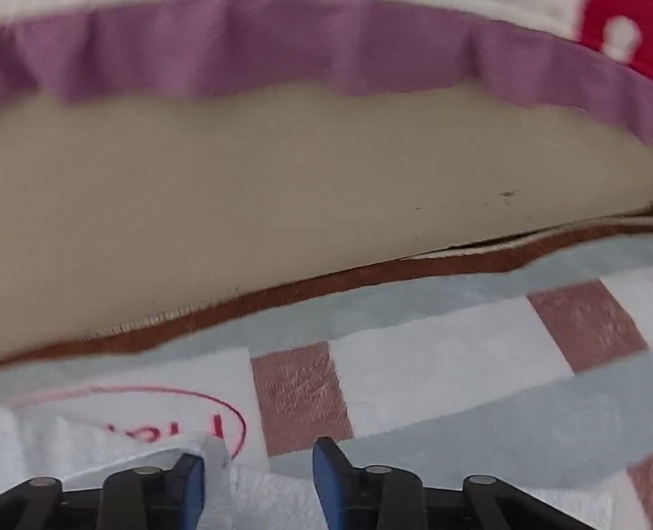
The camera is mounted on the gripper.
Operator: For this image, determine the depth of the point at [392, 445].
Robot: 21.3 centimetres
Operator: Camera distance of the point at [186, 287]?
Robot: 28.0 centimetres
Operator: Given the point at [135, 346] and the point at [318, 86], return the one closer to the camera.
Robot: The point at [318, 86]
